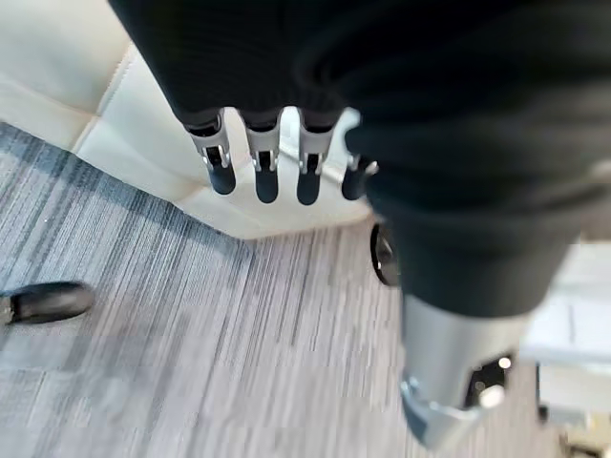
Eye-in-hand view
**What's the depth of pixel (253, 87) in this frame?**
Roughly 7.6 centimetres from the viewpoint.

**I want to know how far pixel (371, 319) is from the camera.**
Roughly 117.0 centimetres from the viewpoint.

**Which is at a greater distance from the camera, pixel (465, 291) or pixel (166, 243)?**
It would be pixel (166, 243).

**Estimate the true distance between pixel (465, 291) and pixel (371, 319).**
Estimated: 115.7 centimetres.

